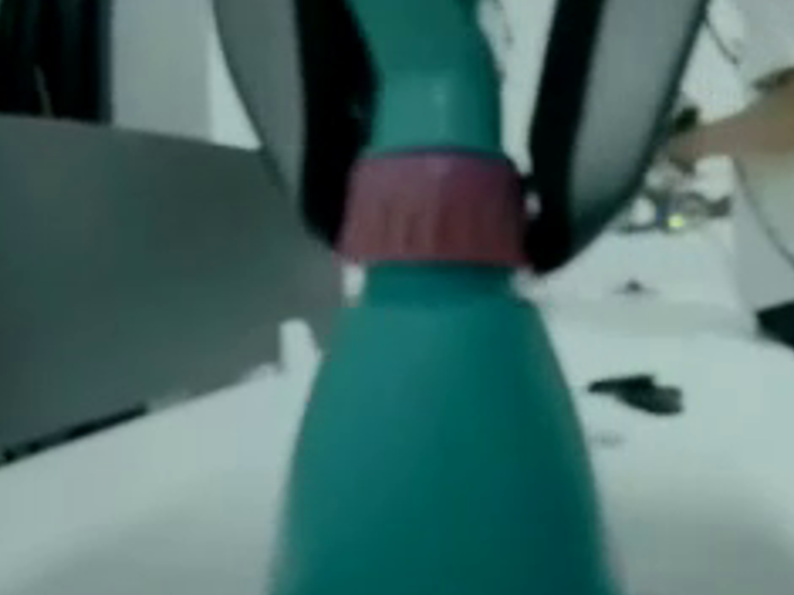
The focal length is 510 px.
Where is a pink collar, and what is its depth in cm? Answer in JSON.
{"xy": [434, 211], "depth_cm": 6.8}
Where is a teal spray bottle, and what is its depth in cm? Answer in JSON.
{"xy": [440, 545], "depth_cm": 6.4}
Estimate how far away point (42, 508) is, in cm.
26.0
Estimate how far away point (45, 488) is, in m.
0.286
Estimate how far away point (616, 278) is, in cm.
162.4
